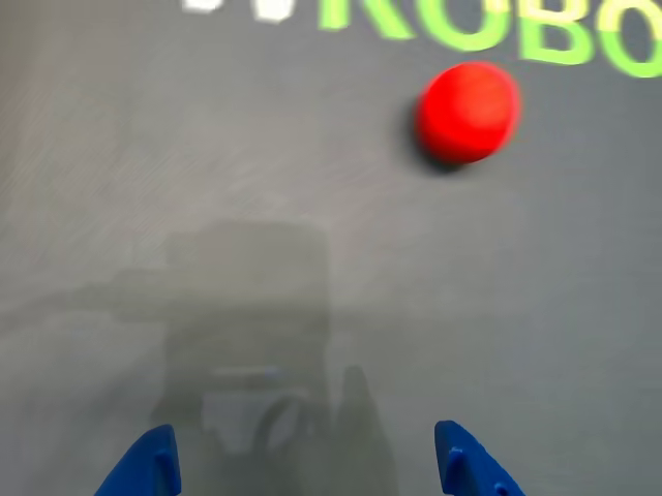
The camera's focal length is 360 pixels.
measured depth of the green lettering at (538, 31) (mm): 160
